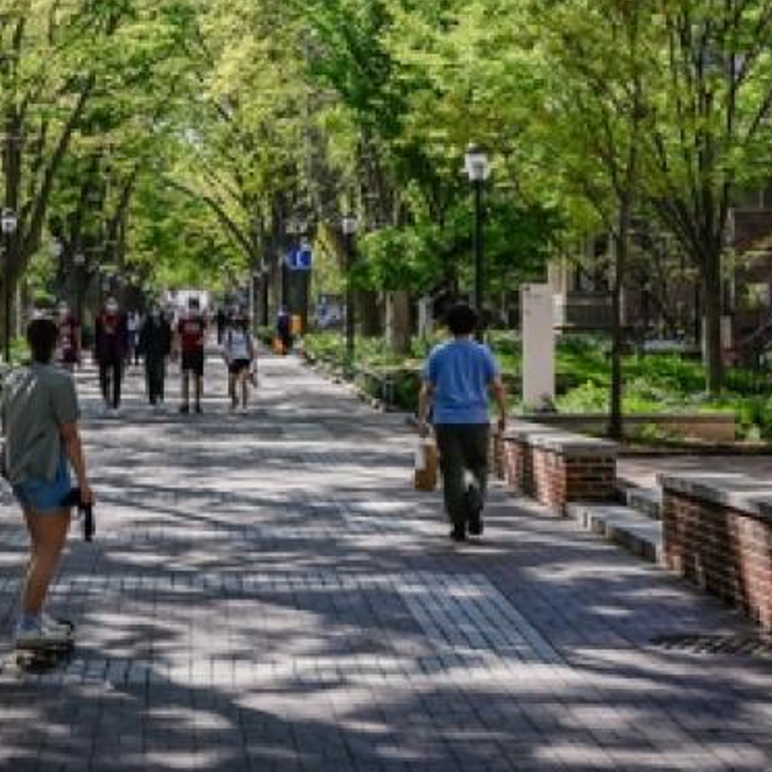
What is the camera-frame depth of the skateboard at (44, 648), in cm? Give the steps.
Opposite edges: (14, 662), (73, 638)
True size across the line of sight ≈ 30.3 cm
Size in the image = sqrt((73 - 14)^2 + (662 - 638)^2) = 64 px
Focal length ≈ 2170 px
Distance = focal length * true size / size in the image = 2170 * 30.3 / 64 = 1027.4 cm
